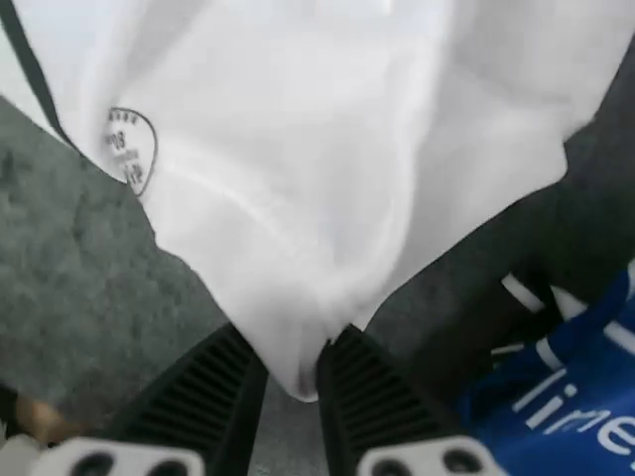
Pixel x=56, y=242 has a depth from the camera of 0.16 m.
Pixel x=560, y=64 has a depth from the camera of 0.13 m.
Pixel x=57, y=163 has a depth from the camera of 0.15 m.
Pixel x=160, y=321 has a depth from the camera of 0.18 m.
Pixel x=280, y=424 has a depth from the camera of 0.20 m.
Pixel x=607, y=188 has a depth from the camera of 0.16 m.
